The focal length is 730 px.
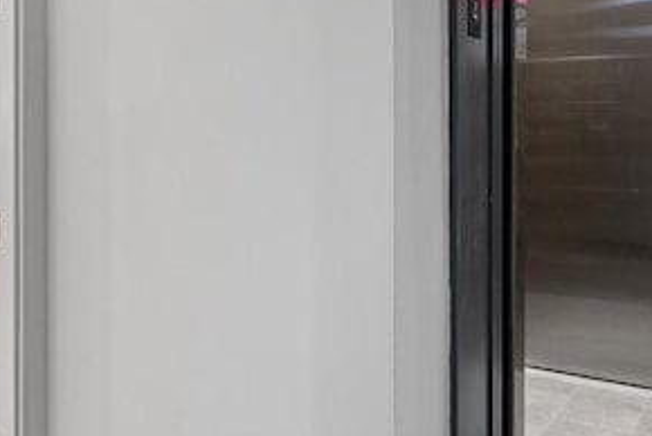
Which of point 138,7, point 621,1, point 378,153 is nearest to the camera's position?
point 378,153

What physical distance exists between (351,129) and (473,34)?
0.44m

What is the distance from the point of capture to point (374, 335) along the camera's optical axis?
5.14 ft

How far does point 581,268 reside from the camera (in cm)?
399

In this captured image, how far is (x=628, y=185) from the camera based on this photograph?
381 cm

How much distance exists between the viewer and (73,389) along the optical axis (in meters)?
2.05

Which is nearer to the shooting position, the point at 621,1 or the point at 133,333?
the point at 133,333

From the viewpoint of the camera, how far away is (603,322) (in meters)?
3.97

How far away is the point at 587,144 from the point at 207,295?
2704mm

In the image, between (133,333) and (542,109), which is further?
(542,109)

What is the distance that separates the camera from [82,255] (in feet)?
6.52

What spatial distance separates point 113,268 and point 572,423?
2377mm

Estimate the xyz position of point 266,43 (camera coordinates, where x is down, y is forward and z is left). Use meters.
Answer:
(-0.40, 1.63, 0.14)

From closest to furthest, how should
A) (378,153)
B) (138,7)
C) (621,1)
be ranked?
(378,153) → (138,7) → (621,1)

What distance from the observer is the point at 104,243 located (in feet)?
6.38

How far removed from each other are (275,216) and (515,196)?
770mm

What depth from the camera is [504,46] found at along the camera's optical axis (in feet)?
6.49

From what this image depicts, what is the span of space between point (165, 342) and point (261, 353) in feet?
0.96

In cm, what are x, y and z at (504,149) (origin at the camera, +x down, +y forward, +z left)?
(-19, 200, -47)

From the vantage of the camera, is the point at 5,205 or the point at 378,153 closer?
the point at 378,153

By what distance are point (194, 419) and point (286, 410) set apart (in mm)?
274

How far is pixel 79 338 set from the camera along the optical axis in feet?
6.64

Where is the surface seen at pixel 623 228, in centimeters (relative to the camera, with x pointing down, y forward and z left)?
(3, 385, -147)
